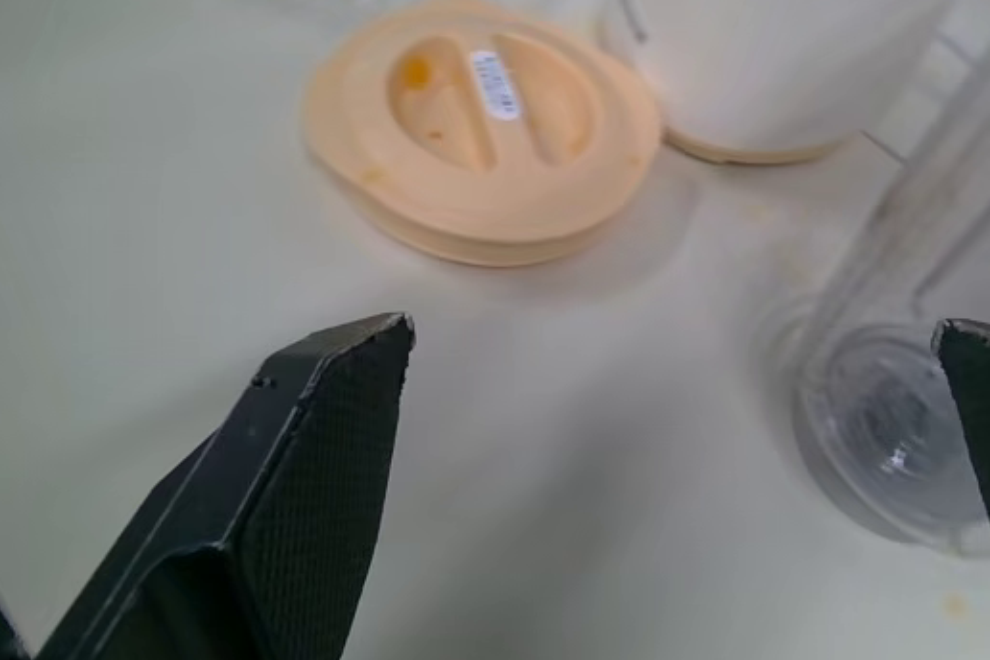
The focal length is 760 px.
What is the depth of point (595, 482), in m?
0.229
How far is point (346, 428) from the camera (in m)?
0.078
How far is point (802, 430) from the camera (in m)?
0.254
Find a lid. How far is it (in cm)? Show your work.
Location: (478, 125)
Opposite edges: (326, 59), (625, 208)
Apparent span = sqrt((625 - 326)^2 + (208 - 59)^2) = 334 px
Real span: about 12.3 cm
Depth = focal length * real span / apparent span = 760 * 12.3 / 334 = 28.0 cm
